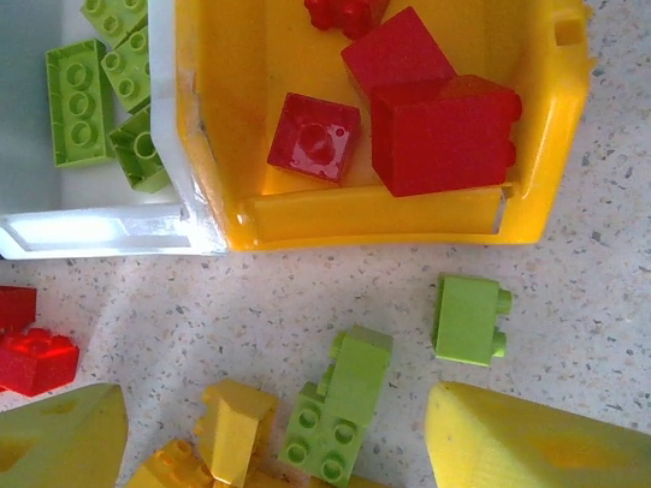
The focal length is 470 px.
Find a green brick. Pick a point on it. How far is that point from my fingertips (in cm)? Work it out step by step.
Where the fingertips would meet: pixel (274, 408), depth ≈ 9.3 cm
Green brick: pixel (80, 95), depth ≈ 24.6 cm
Ahead = object depth − fingertip depth = 24.6 − 9.3 = 15.3 cm
Right of the fingertips ≈ -10.0 cm
Down from the fingertips ≈ -10.7 cm
Total distance = √(ahead² + right² + down²) = √(15.3² + (-10.0)² + (-10.7)²) = 21.2 cm
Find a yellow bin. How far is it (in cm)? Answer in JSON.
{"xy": [499, 5], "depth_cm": 17.5}
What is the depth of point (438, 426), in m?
0.087
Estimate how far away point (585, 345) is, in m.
0.190
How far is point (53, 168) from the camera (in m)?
0.254
